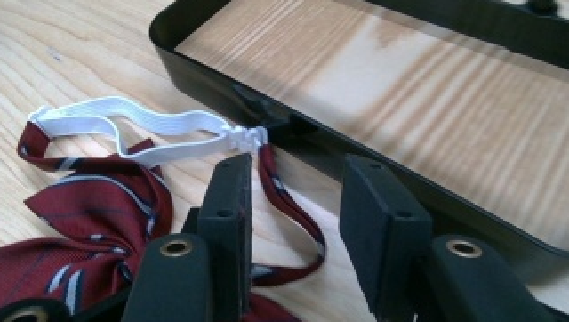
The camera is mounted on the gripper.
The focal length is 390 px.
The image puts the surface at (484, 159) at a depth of fifteen centimetres.
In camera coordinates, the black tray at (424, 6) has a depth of nineteen centimetres.
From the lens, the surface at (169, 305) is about six centimetres away.
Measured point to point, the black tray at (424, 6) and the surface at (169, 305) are nineteen centimetres apart.
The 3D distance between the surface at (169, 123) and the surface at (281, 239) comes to seven centimetres.
